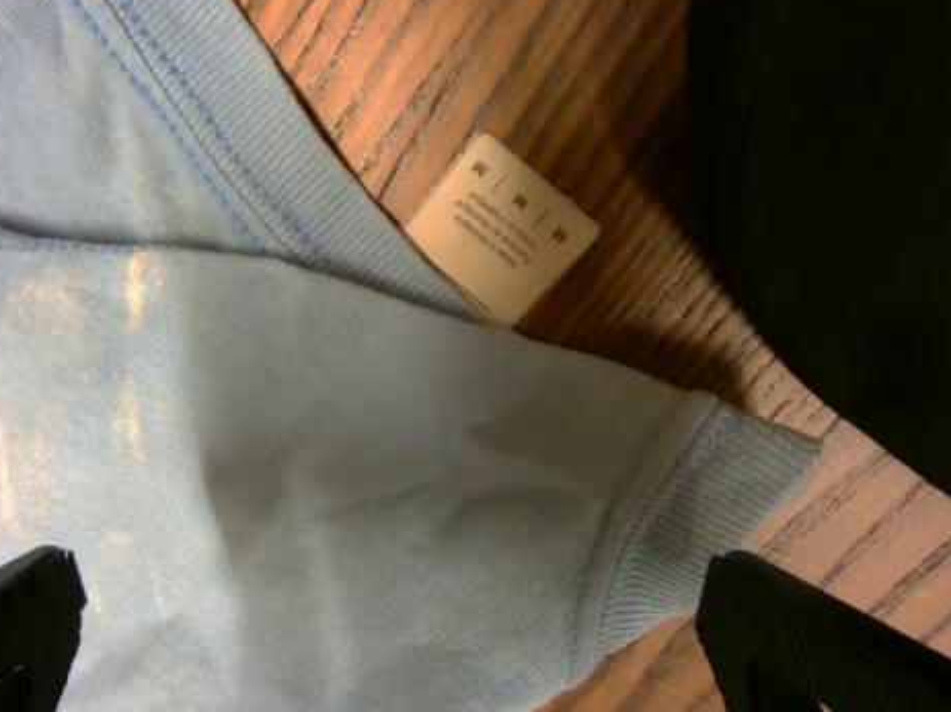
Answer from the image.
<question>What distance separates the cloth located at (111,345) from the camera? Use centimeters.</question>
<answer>Close to 13.3 centimeters.</answer>
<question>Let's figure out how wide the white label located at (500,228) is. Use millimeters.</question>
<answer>It's about 26 millimeters across.</answer>
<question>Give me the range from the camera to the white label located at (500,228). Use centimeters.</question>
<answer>Maybe 11.4 centimeters.</answer>
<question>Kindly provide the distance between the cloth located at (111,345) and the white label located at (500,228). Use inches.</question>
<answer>About 3.1 inches apart.</answer>
